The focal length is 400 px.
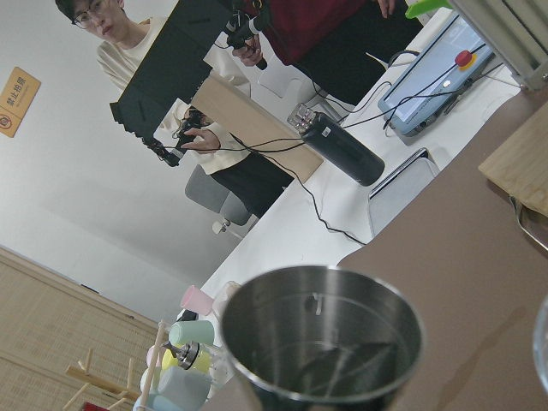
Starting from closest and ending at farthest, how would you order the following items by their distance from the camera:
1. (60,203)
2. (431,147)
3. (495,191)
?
(495,191) → (431,147) → (60,203)

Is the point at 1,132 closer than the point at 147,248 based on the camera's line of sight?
Yes

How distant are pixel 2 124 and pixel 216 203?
4.169ft

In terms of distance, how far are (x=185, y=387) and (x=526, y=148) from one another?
682 millimetres

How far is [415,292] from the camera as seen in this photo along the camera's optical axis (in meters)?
0.439

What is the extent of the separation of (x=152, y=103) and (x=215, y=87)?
168 mm

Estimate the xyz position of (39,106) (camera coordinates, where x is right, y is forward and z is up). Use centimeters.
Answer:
(-131.0, 221.7, 56.5)

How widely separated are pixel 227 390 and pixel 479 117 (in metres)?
0.627

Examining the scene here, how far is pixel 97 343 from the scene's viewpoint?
176.5cm

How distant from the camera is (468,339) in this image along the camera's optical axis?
14.03 inches

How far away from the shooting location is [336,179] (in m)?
1.002

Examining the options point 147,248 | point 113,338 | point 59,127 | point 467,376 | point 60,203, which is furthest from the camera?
point 147,248

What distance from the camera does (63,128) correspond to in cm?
228.0

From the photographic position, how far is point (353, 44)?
137.4 centimetres

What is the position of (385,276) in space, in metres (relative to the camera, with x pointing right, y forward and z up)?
(0.138, 0.493, -0.086)

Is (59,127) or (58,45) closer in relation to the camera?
(58,45)

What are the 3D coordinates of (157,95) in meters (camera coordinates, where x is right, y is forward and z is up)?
(-0.300, 1.025, 0.289)

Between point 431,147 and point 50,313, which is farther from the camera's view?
point 50,313

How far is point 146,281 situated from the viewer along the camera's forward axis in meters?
2.740

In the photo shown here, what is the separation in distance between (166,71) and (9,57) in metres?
1.649

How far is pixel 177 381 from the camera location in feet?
2.469

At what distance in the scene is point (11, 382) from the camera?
143.3cm

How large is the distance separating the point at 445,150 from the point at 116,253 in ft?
7.825
